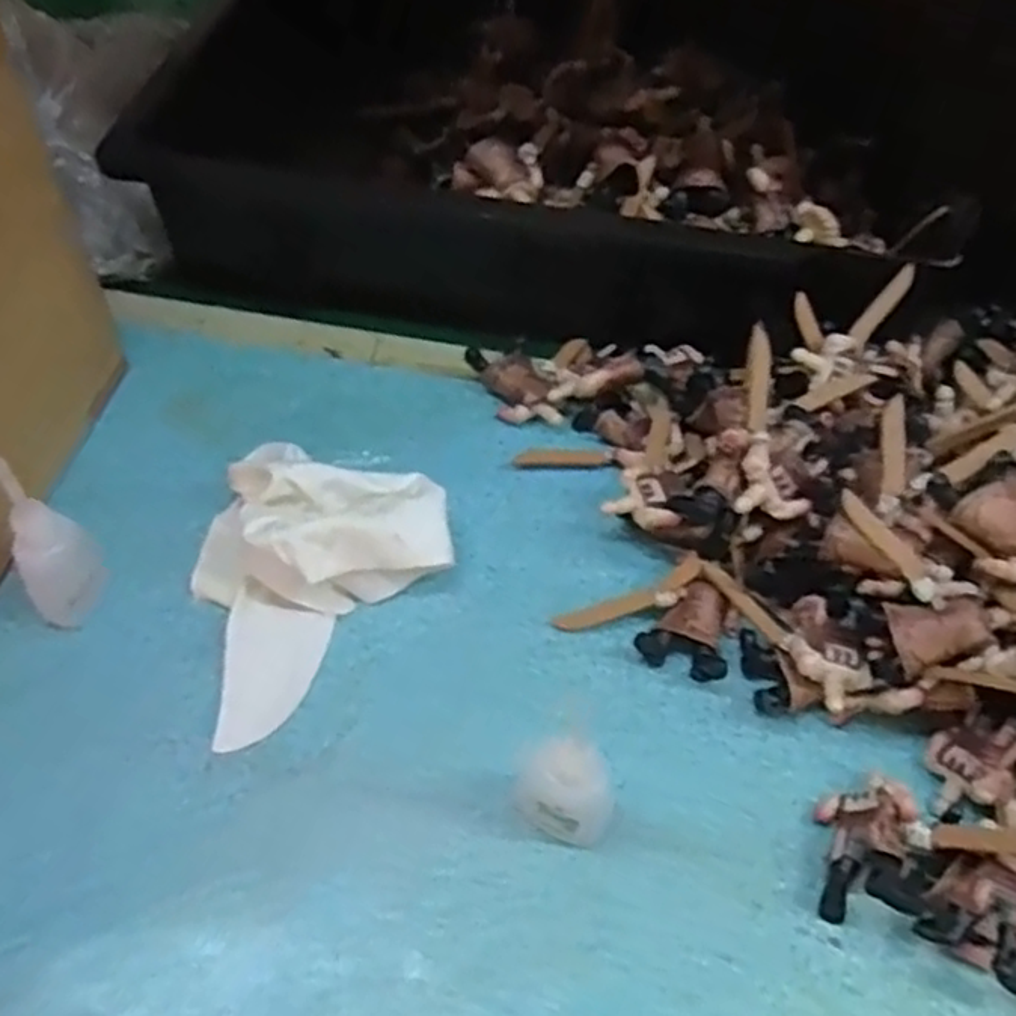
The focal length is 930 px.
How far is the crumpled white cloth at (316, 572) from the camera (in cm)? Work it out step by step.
Edges: (211, 749), (449, 525)
Real size ≈ 14.5 cm
Size in pixels = sqrt((449 - 211)^2 + (749 - 525)^2) = 327 px
Depth = focal length * real size / size in pixels = 930 * 14.5 / 327 = 41.2 cm
